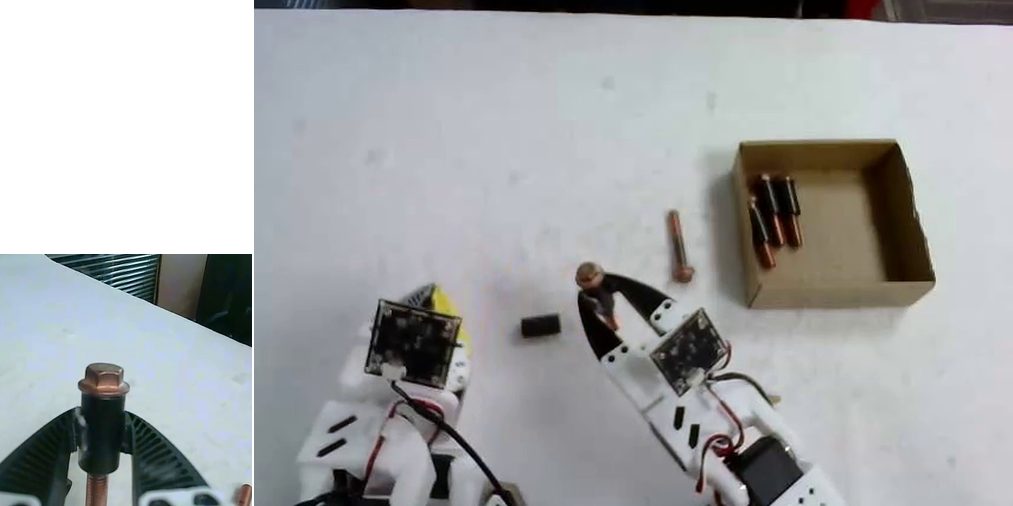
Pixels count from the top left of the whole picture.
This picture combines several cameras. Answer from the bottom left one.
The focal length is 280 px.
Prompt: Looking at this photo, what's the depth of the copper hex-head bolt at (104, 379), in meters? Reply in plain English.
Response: The camera is separated from the copper hex-head bolt at (104, 379) by 0.112 meters.

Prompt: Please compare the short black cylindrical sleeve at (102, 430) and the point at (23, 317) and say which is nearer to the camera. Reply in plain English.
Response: Looking at the short black cylindrical sleeve at (102, 430) and the point at (23, 317), what sits nearer the lens is the short black cylindrical sleeve at (102, 430).

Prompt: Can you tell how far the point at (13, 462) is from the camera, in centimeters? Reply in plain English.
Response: From the viewpoint of this photo, the point at (13, 462) is 9.1 centimeters away.

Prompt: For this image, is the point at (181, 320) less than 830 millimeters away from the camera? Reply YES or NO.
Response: YES

